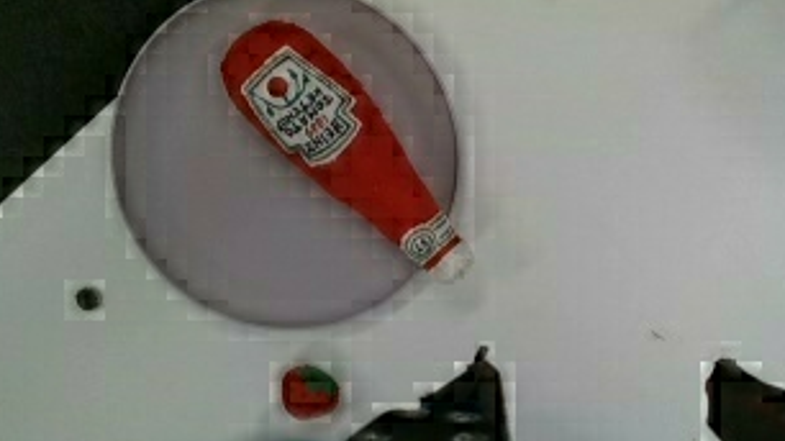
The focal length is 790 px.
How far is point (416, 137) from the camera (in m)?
0.575
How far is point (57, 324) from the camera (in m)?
0.577
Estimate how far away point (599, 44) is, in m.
0.587
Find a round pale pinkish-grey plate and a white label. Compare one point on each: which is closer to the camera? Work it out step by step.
Round pale pinkish-grey plate: pixel (193, 232), depth ~ 58.4 cm
White label: pixel (337, 137), depth ~ 52.8 cm
Depths: 52.8 < 58.4
Closer to the camera: white label
